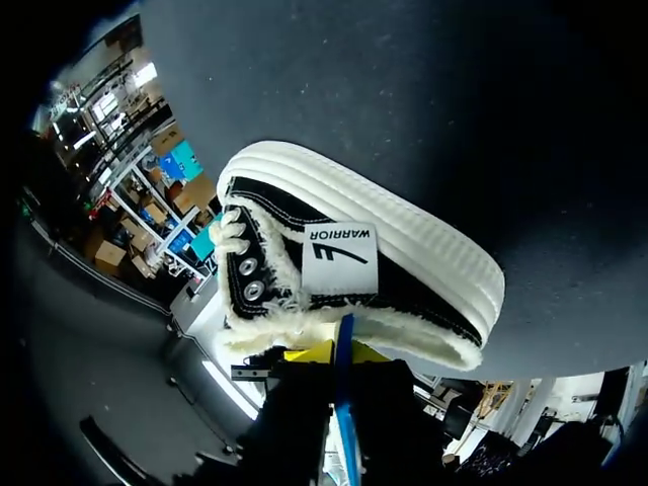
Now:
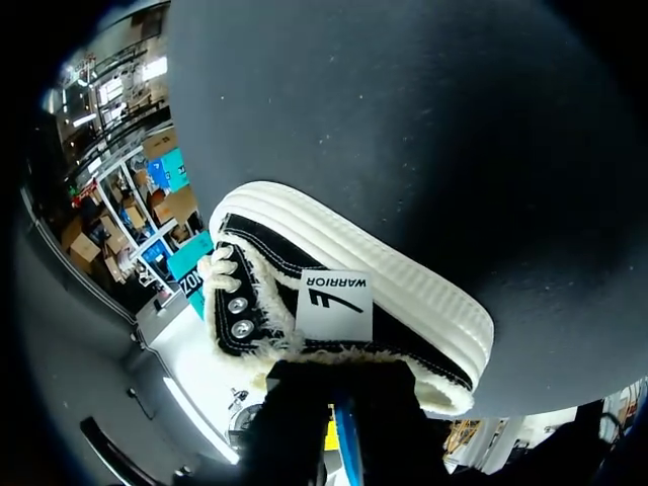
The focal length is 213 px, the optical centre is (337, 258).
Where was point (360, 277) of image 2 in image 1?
[364, 228]
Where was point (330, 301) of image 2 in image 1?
[334, 253]
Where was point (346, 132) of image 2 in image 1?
[332, 80]
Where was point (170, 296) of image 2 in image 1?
[202, 281]
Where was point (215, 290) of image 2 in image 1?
[226, 254]
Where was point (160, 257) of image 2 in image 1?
[187, 246]
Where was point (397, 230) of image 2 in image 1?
[400, 176]
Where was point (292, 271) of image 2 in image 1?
[298, 226]
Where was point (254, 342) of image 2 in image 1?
[265, 304]
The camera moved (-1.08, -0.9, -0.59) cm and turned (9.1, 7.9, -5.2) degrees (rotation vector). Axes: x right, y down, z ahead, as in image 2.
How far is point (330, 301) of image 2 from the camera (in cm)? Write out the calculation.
In image 1: (334, 253)
Lens distortion: small
Corrected for the turn = (334, 253) rotated by (-9.1, -7.9, 5.2) degrees = (303, 286)
Shift in x = 303 - 330 = -27 px
Pixels from centre = 303 - 337 = -34 px
Depth = (focal length × move right - pixels from centre × move ahead) / shift = (213 × (-1.08) - (-34) × (-0.59)) / (-27) = (-230.04 - 20.06) / (-27) = -250.1 / (-27) = 9.3 cm
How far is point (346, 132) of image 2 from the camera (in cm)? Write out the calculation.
In image 1: (332, 80)
Lens distortion: too large to triangulate
Depth by eye ≈ 9.0 cm
